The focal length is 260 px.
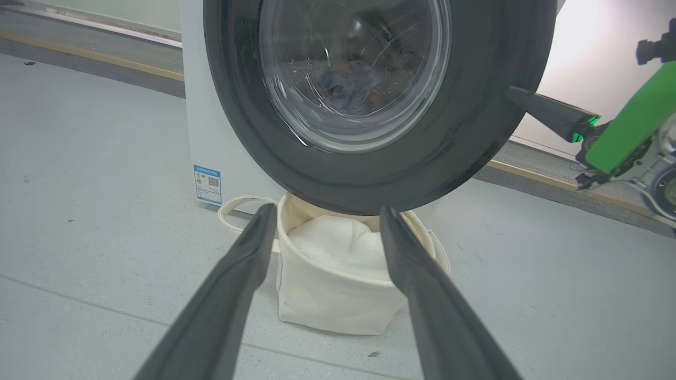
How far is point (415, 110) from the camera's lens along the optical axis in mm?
468

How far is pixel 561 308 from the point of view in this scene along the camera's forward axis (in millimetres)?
710

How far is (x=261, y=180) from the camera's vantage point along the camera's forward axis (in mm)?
613

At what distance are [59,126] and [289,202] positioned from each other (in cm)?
92.7

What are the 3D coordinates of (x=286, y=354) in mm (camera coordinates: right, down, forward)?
(-93, 313, 462)

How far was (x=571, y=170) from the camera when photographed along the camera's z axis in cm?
135.9

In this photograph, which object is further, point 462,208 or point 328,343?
point 462,208

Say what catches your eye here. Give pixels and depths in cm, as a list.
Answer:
- plain white sheet (338, 246): 54.9 cm

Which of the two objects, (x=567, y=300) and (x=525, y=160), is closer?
(x=567, y=300)

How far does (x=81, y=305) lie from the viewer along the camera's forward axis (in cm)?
43.7

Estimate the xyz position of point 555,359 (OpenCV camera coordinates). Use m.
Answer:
(0.521, 0.420, 0.577)

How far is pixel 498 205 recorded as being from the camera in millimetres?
1095

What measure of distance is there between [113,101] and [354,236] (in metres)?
1.164

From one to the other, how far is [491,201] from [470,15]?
0.938 m

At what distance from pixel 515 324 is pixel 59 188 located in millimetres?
1224

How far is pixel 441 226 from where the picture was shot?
0.882 m

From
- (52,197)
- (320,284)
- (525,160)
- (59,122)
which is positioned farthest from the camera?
(525,160)

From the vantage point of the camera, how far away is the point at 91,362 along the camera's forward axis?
37.6cm
